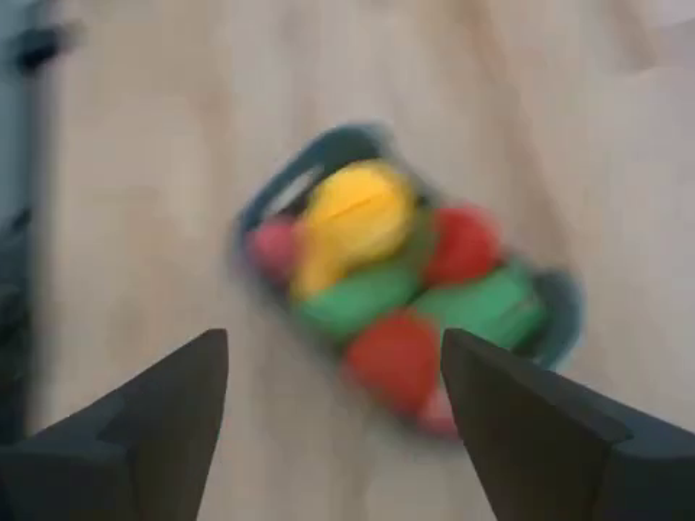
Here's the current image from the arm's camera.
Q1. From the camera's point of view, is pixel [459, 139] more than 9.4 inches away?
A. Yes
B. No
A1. A.

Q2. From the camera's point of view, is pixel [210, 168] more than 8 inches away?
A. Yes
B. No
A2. A.

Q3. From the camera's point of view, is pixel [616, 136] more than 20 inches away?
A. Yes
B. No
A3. B.

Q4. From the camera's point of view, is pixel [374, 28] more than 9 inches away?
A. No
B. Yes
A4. B.

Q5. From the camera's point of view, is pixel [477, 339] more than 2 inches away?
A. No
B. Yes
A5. B.

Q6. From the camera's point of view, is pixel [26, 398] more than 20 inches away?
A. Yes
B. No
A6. B.

